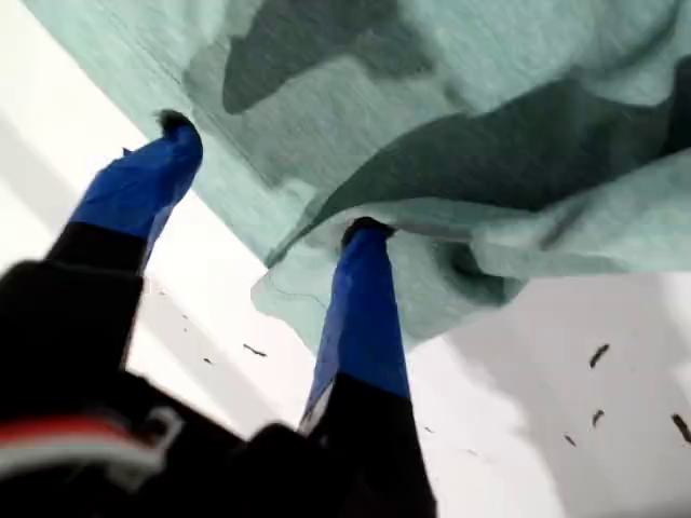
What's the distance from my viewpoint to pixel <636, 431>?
19.1 cm
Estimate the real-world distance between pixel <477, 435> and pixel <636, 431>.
6.1 cm
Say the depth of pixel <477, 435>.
22.7 cm
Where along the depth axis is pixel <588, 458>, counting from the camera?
20.9 cm
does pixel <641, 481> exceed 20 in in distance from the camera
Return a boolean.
false
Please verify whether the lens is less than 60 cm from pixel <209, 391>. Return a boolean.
true
